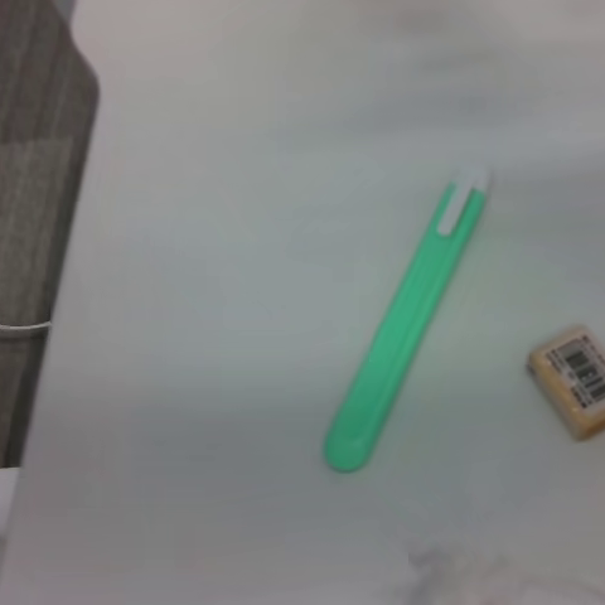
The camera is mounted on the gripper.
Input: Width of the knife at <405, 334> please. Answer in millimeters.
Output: around 15 mm
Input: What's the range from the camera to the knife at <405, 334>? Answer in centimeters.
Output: around 26.6 cm
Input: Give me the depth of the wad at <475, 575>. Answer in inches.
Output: around 9.1 in
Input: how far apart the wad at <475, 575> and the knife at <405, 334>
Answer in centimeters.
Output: around 8.2 cm
